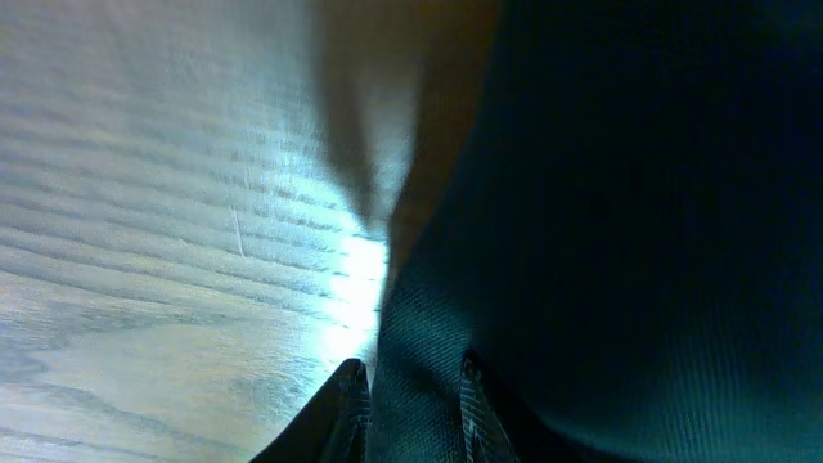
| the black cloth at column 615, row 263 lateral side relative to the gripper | Right. |
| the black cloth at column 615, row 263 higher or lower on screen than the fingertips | Higher. |
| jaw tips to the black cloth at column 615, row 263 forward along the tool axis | 2.8 centimeters. |
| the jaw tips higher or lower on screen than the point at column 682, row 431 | Higher. |
